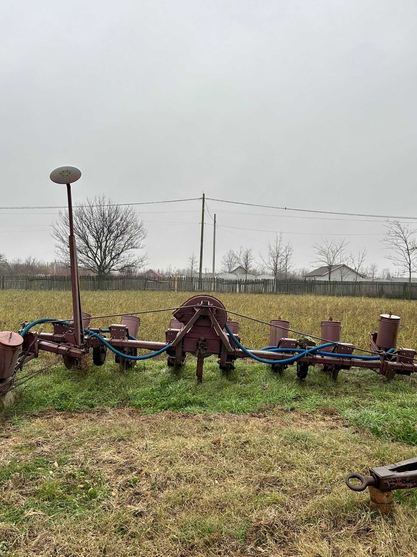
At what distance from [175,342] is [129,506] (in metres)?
2.50

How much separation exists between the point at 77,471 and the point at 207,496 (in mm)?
980

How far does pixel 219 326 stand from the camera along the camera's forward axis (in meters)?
4.58

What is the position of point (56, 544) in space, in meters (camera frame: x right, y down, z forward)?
(-0.82, 1.43, 1.89)

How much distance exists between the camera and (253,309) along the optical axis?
42.0 feet

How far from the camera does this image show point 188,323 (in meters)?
4.60

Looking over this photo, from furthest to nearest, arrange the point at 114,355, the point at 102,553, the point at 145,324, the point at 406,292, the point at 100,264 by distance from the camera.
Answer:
the point at 100,264
the point at 406,292
the point at 145,324
the point at 114,355
the point at 102,553

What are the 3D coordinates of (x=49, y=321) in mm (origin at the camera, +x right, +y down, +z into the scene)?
(-2058, 560, 4644)

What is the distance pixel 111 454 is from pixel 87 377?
2.24 metres

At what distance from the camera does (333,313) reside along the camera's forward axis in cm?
1196

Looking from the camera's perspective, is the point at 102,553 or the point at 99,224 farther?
the point at 99,224

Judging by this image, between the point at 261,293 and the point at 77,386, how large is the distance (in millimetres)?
22690

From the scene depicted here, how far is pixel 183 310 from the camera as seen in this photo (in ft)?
15.6

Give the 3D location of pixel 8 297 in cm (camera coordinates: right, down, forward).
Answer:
(-943, 93, 1693)

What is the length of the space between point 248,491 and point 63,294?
62.1 ft

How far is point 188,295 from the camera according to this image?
70.5ft

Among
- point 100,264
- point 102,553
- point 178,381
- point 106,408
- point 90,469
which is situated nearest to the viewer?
point 102,553

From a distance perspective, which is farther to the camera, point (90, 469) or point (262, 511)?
point (90, 469)

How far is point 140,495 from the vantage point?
2292 mm

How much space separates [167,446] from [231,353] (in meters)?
1.88

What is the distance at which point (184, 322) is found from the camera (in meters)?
4.81

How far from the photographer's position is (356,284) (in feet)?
91.8

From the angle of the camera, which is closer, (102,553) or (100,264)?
(102,553)
